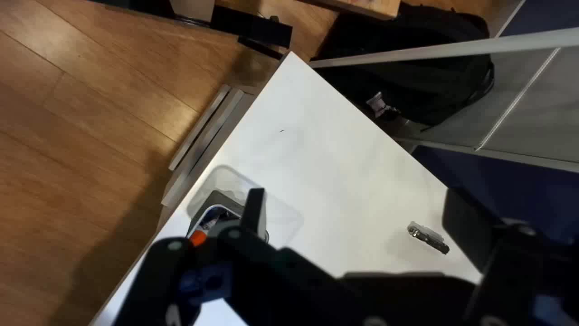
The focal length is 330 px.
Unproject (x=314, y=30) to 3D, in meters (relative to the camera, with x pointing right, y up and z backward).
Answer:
(0.088, 0.521, -1.288)

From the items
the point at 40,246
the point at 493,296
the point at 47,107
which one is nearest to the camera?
the point at 493,296

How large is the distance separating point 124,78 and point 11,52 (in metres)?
0.313

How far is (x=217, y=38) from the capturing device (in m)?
1.159

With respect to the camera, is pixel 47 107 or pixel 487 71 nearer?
pixel 487 71

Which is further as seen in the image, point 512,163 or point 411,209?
point 512,163

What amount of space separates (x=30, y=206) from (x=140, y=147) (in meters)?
0.412

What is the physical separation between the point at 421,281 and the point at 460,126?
108.5cm

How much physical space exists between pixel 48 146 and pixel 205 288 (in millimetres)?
1264

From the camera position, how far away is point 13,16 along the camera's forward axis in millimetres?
993

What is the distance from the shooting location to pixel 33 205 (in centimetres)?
114.1

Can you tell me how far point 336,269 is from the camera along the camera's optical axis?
63.0 cm

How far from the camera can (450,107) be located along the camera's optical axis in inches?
41.88

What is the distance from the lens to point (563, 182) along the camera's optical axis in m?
0.762

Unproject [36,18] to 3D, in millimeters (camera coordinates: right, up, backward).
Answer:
(-774, 442, -1009)

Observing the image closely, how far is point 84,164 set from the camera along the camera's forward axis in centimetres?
114.7

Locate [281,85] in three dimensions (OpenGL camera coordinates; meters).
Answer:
(-0.016, 0.123, -0.516)

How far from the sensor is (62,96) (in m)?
1.077

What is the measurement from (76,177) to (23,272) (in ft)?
1.324

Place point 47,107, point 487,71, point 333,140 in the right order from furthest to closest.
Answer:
point 47,107
point 487,71
point 333,140

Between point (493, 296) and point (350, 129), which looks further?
point (350, 129)

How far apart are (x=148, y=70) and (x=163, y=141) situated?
0.249 m

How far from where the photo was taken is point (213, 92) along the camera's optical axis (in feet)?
3.933
